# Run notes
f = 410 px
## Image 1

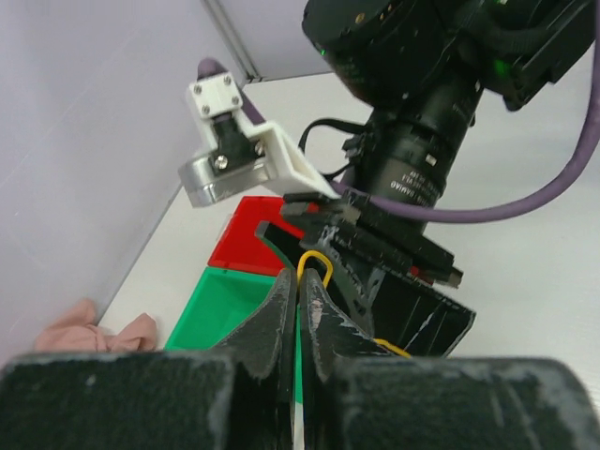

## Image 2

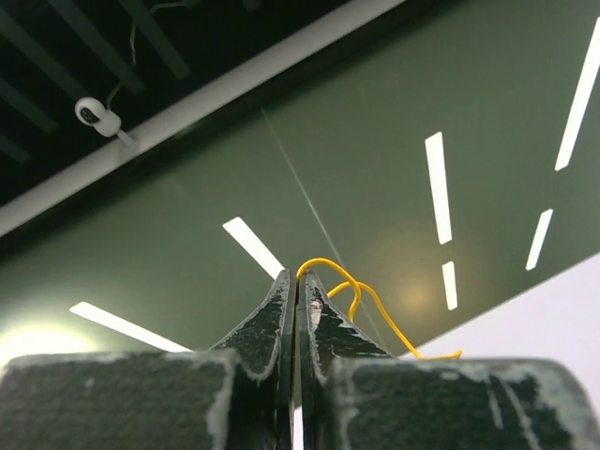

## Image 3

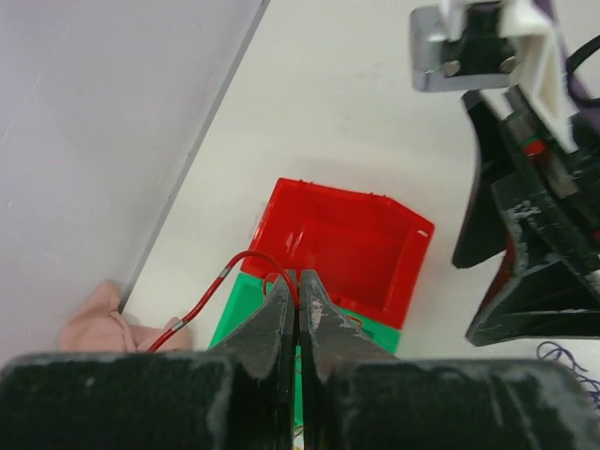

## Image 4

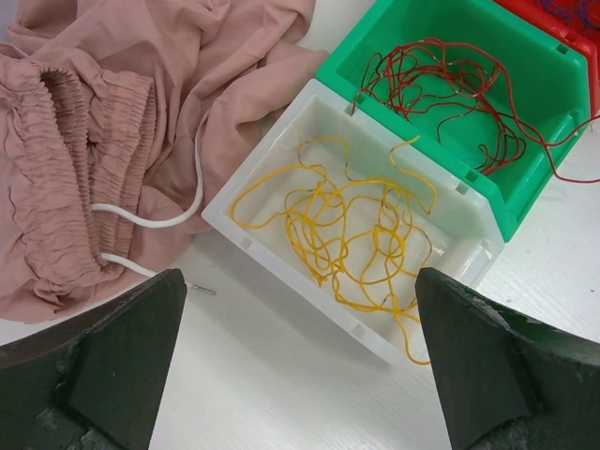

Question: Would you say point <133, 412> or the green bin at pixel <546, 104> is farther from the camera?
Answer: the green bin at pixel <546, 104>

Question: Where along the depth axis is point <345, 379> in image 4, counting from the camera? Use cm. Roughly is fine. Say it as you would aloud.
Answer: thirty-one centimetres

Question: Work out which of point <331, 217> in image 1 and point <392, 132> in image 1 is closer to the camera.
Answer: point <331, 217> in image 1

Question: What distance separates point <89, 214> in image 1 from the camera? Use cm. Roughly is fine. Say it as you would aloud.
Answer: sixty-eight centimetres

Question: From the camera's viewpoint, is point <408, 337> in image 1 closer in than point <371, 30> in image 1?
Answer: no

